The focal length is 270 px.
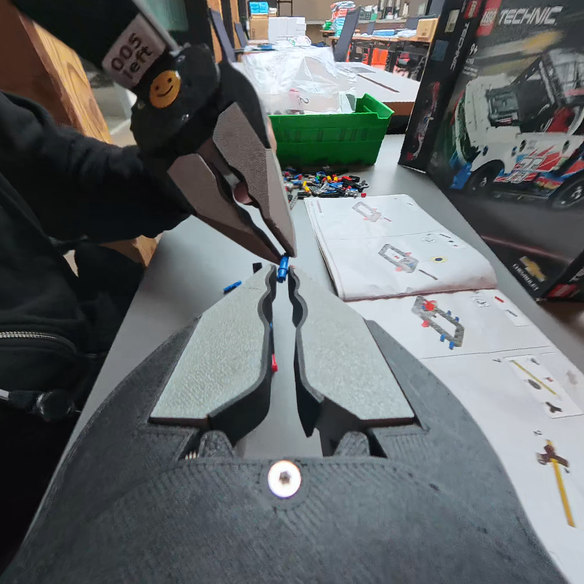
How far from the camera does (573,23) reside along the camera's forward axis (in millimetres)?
287

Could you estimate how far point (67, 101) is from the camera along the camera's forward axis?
2.350 ft

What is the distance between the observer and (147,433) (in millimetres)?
59

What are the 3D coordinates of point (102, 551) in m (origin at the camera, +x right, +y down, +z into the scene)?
(-0.029, 0.040, 0.040)

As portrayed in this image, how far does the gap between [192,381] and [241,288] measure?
0.05m

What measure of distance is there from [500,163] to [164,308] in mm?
485

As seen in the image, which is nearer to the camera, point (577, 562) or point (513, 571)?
point (513, 571)

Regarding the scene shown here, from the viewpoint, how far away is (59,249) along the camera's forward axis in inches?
13.75

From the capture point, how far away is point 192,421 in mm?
63

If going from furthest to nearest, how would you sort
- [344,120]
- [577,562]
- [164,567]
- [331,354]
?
[344,120] → [577,562] → [331,354] → [164,567]

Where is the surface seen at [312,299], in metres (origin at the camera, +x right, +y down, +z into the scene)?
(0.008, 0.003, 0.107)

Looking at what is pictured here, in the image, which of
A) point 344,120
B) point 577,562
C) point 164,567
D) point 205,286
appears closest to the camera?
point 164,567

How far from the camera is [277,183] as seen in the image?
0.16m

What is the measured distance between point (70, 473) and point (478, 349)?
12.22 inches

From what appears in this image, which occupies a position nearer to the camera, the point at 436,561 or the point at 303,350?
the point at 436,561

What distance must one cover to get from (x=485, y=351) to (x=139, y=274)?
43.2cm

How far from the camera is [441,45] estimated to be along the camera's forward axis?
0.48 metres

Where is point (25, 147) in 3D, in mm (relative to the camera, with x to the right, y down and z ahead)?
(-293, -158, 288)

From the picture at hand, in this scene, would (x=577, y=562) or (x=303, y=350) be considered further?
(x=577, y=562)

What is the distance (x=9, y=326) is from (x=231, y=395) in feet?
0.98

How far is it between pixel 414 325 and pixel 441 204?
0.31 meters

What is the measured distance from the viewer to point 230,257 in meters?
0.38

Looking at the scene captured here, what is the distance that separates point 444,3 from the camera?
452mm
